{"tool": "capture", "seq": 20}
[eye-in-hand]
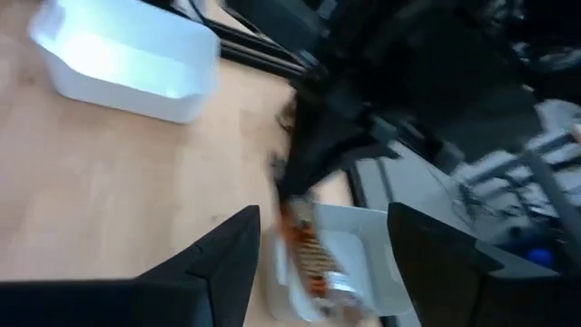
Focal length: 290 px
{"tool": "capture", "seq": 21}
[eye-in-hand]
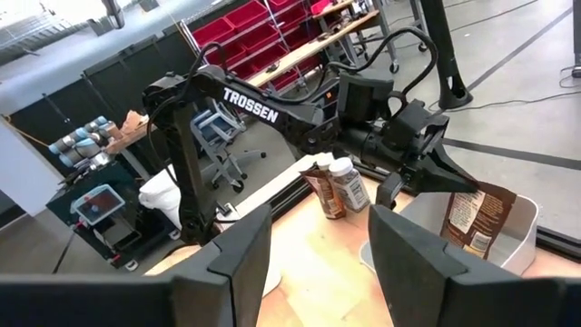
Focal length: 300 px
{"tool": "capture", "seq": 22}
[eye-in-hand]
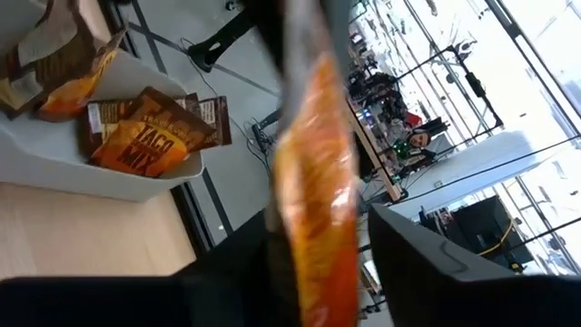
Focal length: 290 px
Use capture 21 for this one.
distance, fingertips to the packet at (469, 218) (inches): 14
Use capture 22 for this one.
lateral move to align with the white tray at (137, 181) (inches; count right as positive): -6
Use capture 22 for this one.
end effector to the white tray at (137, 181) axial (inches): 7
